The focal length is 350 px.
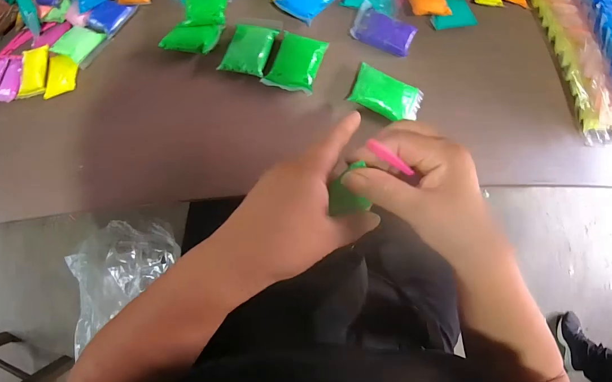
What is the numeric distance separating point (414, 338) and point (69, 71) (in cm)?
49.4

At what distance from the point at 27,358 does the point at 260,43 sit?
4.274ft

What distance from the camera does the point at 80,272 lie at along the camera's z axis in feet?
1.83

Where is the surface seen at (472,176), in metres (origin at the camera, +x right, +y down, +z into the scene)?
(0.120, -0.013, 0.232)

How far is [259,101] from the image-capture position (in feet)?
1.18

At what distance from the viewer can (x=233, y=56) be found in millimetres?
345

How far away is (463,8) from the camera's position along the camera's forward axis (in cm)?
37.6

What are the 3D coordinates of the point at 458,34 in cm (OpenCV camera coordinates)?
(18.9, -20.6, 38.0)

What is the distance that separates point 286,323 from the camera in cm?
27.7

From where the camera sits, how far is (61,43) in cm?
32.9

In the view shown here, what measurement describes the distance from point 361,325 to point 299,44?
291 mm

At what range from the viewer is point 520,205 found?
1043 millimetres

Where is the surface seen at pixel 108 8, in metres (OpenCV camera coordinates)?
(-0.249, -0.239, 0.343)

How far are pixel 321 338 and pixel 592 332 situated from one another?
151.0cm

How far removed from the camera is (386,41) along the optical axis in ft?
1.18

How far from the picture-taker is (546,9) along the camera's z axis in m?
0.38

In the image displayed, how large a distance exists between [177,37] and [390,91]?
23.5 cm
